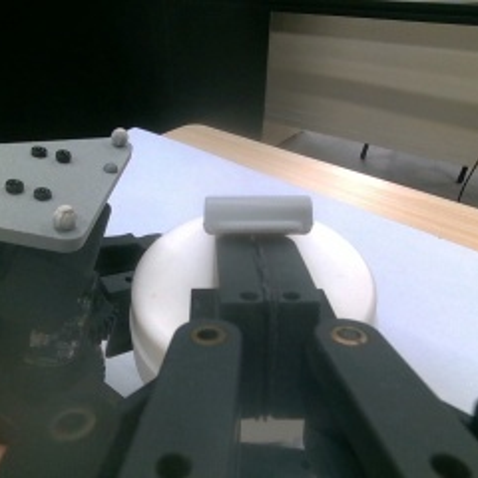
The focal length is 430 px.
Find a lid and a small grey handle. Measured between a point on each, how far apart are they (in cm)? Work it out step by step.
Lid: at (329, 261), depth: about 13.2 cm
Small grey handle: at (259, 214), depth: about 11.2 cm
Gap in the image plane: about 2.7 cm
Depth gap = 13.2 - 11.2 = 2.0 cm
Total distance = sqrt(gap in the image plane^2 + depth gap^2) = sqrt(2.7^2 + 2.0^2) = 3.4 cm
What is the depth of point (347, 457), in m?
0.06
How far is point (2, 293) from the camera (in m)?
0.12
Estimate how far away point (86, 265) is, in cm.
12.9
